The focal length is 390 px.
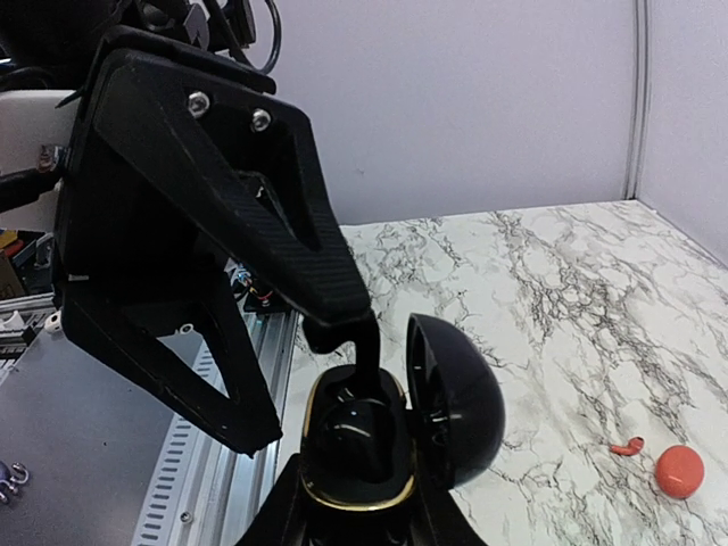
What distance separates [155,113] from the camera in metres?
0.07

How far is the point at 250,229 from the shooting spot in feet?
0.24

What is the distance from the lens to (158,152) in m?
0.07

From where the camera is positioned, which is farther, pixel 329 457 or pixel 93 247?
pixel 93 247

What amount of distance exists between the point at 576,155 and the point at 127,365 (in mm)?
863

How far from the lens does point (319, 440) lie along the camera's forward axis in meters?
0.07

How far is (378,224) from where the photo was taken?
28.46 inches

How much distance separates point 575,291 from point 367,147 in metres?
0.44

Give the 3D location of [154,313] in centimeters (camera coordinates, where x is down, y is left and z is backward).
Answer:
(1.5, 6.9, -12.3)

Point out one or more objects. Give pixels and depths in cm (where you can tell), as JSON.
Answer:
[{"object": "marble table", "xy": [546, 296], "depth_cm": 47.7}, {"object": "round red case", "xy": [679, 470]}, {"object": "aluminium rail", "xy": [216, 455], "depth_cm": 33.5}, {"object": "black oval charging case", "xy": [341, 498], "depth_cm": 6.4}, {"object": "black earbud", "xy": [362, 438], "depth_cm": 7.0}, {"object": "small red earbud", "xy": [625, 446], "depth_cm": 27.1}]

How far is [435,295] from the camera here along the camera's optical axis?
516mm

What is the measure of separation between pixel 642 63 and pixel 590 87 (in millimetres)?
151

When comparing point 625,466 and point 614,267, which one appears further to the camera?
point 614,267

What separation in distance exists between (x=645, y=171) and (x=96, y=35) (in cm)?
95.7

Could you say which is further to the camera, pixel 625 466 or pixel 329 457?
pixel 625 466

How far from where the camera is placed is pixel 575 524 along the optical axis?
0.23 m

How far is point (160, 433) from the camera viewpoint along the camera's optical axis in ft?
1.18

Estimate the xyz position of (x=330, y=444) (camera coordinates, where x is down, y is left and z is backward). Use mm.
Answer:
(34, 5, -72)
